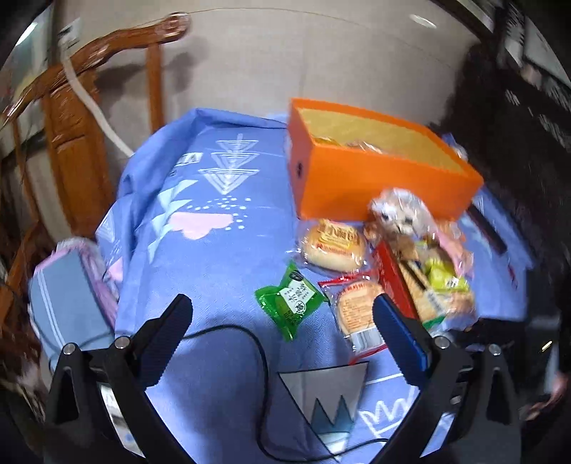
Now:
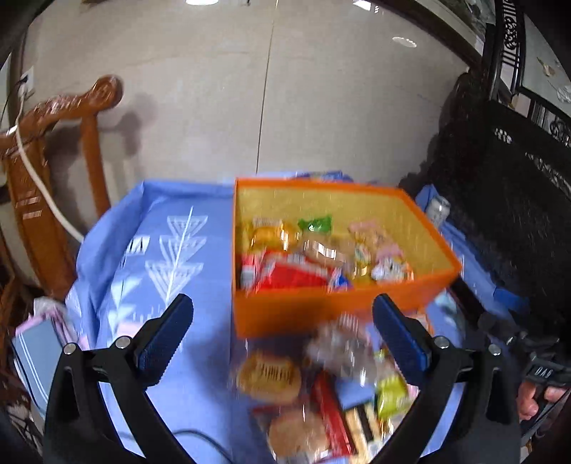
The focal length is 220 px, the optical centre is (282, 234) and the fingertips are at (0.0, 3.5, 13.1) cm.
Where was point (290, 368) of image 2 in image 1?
[355, 232]
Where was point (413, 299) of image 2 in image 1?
[443, 202]
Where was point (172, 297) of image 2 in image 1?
[230, 191]
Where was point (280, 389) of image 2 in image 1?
[349, 249]
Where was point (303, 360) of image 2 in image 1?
[364, 229]
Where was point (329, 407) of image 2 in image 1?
[390, 276]
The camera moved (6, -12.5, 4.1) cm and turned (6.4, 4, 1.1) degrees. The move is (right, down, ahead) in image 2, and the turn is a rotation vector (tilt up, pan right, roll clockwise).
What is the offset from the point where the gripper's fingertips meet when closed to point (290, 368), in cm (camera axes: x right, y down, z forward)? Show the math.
In image 1: (355, 232)
Lens distortion: too large to triangulate
Depth ~ 21.3 cm
Right of the camera ~ 0.9 cm
Down from the camera ~ 15.0 cm
Offset = (right, down, depth) - fingertips = (0.9, 15.0, 21.3) - (0.0, 3.5, 13.1) = (0.9, 11.5, 8.2) cm
Would the fingertips close on that exact spot? no
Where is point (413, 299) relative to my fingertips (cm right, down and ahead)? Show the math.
In image 1: (443, 202)
Lens distortion: too large to triangulate
Depth ~ 27.1 cm
Right of the camera ~ 19.2 cm
Down from the camera ~ 9.5 cm
Offset = (right, down, depth) - fingertips = (19.2, 9.5, 27.1) - (0.0, 3.5, 13.1) = (19.2, 6.0, 14.0) cm
Would the fingertips close on that exact spot? no
